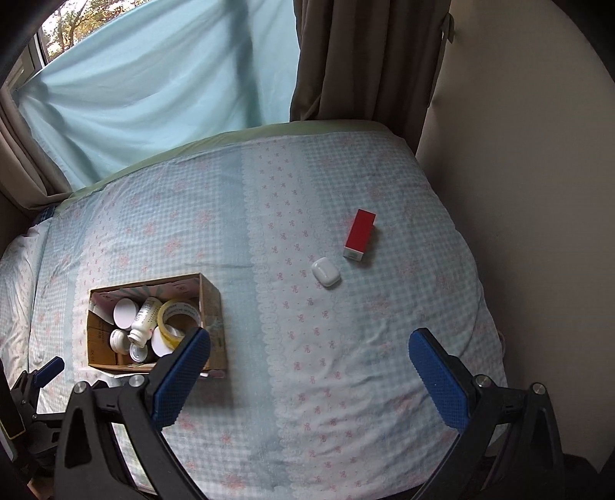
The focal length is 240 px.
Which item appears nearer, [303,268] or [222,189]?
[303,268]

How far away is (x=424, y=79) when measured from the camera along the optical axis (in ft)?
1.764

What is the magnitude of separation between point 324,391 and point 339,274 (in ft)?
0.770

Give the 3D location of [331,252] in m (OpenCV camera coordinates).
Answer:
(0.051, -0.023, 0.510)

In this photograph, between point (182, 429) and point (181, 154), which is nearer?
point (182, 429)

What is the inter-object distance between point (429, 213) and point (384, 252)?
190 mm

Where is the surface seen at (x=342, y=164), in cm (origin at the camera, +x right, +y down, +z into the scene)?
(9.6, -27.6, 61.4)

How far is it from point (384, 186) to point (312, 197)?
197 millimetres

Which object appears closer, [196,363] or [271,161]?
[196,363]

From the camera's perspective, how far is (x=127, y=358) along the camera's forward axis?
0.396 metres

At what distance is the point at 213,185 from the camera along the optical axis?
591 mm

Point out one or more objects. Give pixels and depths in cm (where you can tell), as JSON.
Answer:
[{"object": "white earbud case", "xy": [326, 271], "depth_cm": 47.4}, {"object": "brown curtain", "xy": [365, 57]}, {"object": "cardboard box", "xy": [213, 304], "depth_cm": 41.2}, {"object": "beige wall", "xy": [518, 192]}, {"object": "pale blue curtain", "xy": [153, 89], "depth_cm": 57.9}, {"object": "red box", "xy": [359, 234], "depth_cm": 48.2}]

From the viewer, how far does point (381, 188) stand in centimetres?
57.9

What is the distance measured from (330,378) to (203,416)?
0.268 m

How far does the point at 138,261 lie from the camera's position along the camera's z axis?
498 millimetres

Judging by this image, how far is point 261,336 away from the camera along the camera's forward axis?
44.0 centimetres

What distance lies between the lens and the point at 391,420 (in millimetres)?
352

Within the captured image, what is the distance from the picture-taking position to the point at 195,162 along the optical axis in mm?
629
